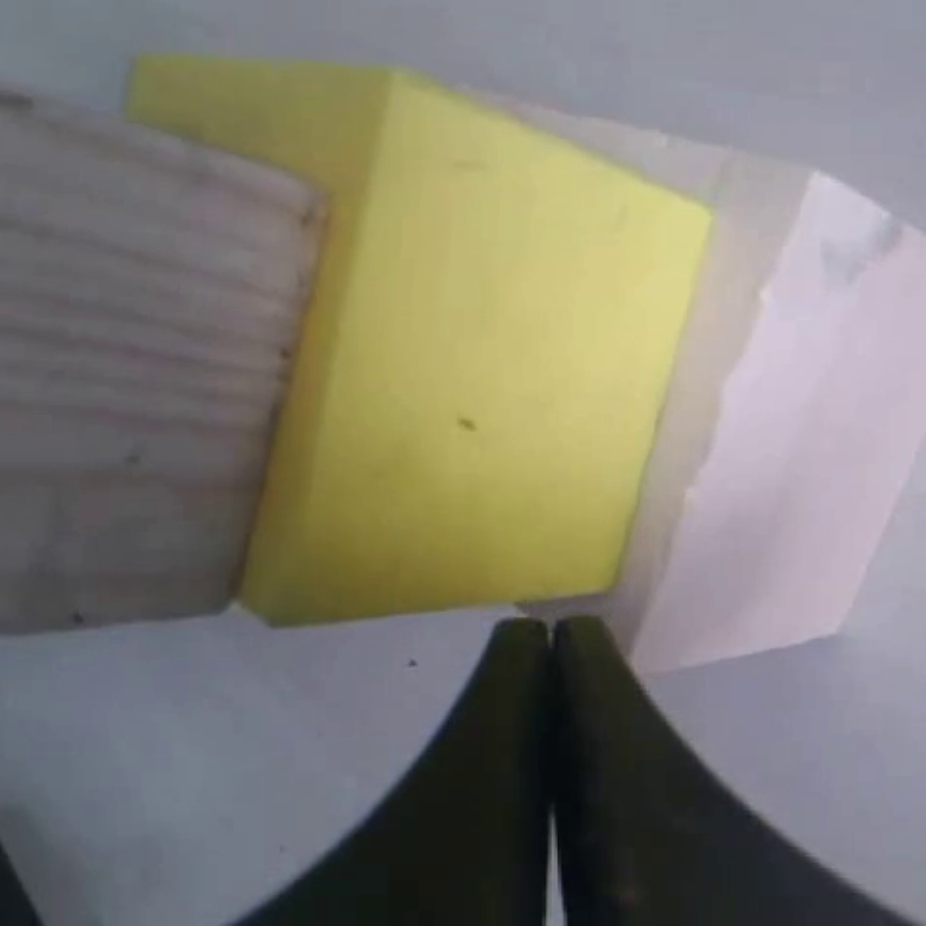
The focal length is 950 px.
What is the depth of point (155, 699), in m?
0.391
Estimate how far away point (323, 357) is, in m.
0.100
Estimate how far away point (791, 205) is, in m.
0.133
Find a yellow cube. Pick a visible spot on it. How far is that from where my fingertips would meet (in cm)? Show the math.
Where the fingertips would meet: at (551, 693), depth ≈ 12.0 cm
Yellow cube: at (506, 280), depth ≈ 11.2 cm
Ahead = object depth − fingertip depth = 11.2 − 12.0 = -0.8 cm
Right of the fingertips ≈ -0.5 cm
Down from the fingertips ≈ -5.1 cm
Total distance = √(ahead² + right² + down²) = √((-0.8)² + (-0.5)² + (-5.1)²) = 5.2 cm
